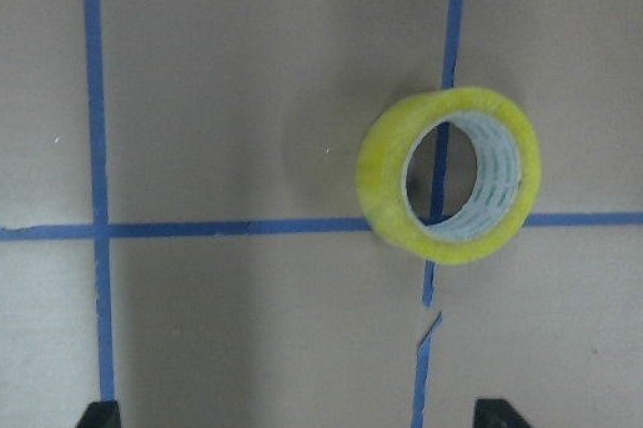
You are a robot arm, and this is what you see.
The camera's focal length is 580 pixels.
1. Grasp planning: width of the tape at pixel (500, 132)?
119 millimetres
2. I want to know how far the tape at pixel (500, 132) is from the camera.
377 millimetres
